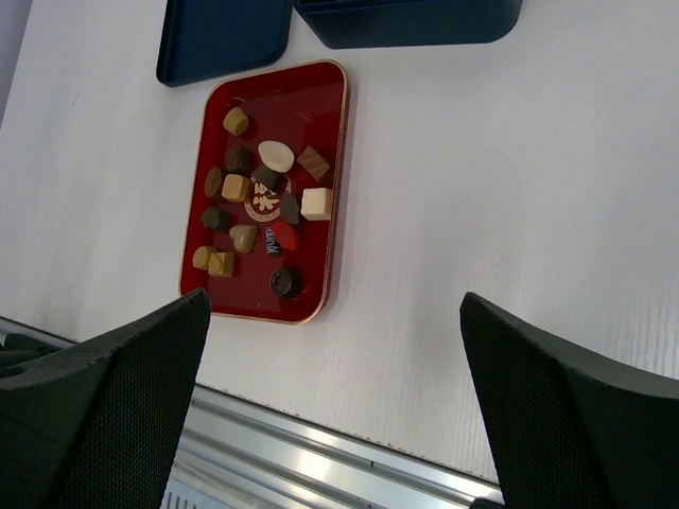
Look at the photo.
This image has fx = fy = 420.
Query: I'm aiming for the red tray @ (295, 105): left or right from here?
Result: Left.
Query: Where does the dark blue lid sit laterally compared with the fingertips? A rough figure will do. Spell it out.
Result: Left by six inches.
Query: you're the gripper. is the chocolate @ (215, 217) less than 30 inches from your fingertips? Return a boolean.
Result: True
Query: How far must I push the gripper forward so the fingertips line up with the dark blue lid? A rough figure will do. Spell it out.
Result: Sixteen inches.
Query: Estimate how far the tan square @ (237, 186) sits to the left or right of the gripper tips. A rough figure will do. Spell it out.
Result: Left by four inches.
